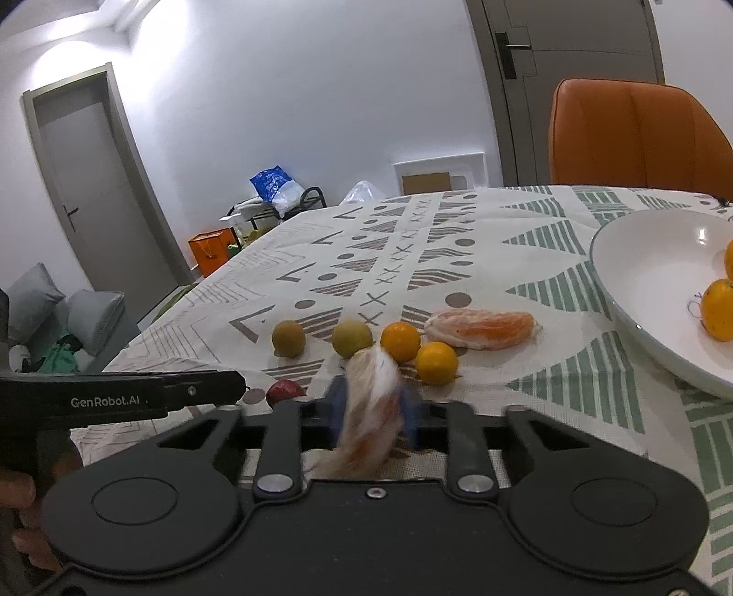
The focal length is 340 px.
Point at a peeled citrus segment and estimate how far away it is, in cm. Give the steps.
Location: (462, 328)
Edge pixels: (481, 349), (483, 309)
Apparent size = sqrt((483 - 481)**2 + (349 - 309)**2) = 40 px
True size ~ 2.4 cm
Distance from the camera = focal length * true size / apparent size = 340 * 2.4 / 40 = 20.4 cm
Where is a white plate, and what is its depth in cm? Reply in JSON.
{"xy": [653, 259], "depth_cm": 19.9}
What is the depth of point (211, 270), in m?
2.427
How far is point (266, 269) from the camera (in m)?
0.393
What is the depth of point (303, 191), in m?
1.774
